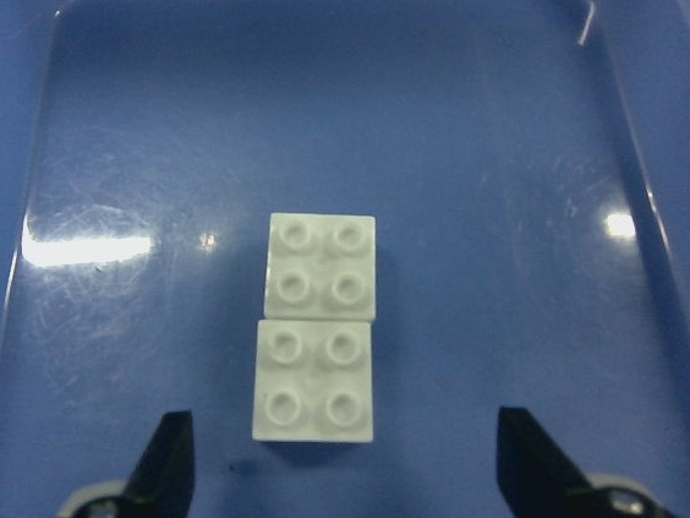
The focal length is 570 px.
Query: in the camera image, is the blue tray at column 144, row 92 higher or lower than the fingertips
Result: higher
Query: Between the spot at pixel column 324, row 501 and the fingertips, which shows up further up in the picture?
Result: the fingertips
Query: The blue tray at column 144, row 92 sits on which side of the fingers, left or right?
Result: left
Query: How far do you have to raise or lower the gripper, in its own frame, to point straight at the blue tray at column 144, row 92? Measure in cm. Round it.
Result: up: 10 cm
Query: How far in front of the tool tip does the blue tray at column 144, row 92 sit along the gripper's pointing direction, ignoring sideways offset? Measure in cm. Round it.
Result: about 6 cm
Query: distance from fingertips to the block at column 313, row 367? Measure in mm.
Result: about 21 mm
